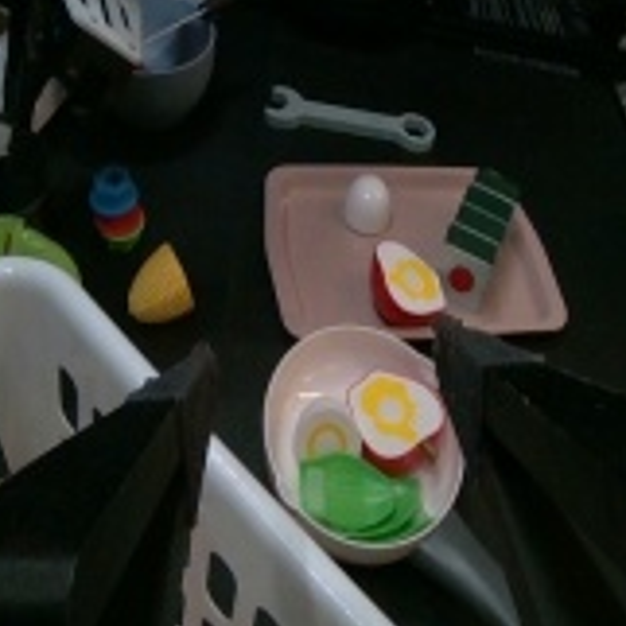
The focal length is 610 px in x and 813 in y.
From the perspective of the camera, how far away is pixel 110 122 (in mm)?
563

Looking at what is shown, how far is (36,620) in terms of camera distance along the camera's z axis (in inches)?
2.77

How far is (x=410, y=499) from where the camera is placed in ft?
1.15

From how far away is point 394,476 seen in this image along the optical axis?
36.4 centimetres

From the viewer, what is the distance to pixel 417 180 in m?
0.56

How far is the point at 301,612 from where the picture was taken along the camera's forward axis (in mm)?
223
